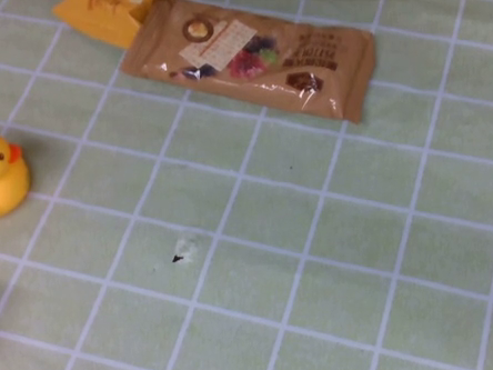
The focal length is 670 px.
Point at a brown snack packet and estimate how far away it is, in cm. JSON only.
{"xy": [242, 56], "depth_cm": 39.1}
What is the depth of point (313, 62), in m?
0.383
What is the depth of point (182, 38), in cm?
39.9
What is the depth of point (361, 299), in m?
0.337
